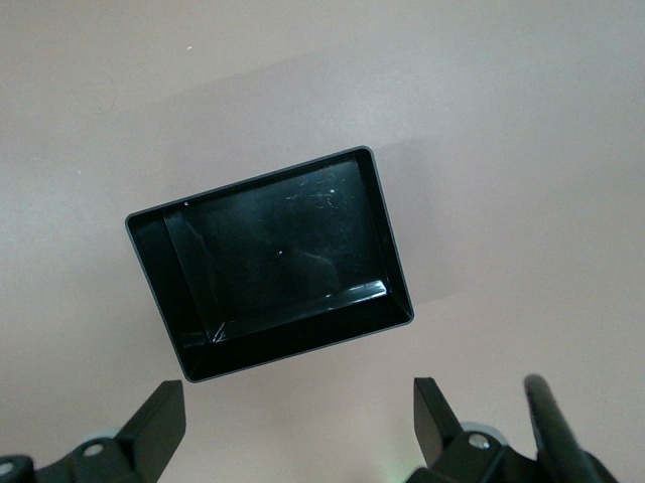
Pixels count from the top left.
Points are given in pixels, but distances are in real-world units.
The point at <417, 282> and the point at <373, 367> are 15.8 cm apart.
Seen from the camera, the point at <309, 129> lies at a depth of 55.2 cm.
From where the picture was taken, the point at <373, 367> is about 63.0 cm away.
Between the point at <556, 408> and the point at <353, 77>, the more distant from the lens is the point at <353, 77>.
Looking through the camera, the point at <504, 124> is about 55.4 cm away.
In this image, the depth of the point at <417, 282> is roughly 60.1 cm.
The distance separating the point at <556, 408> and the point at <353, 77> is roughly 50.2 cm.
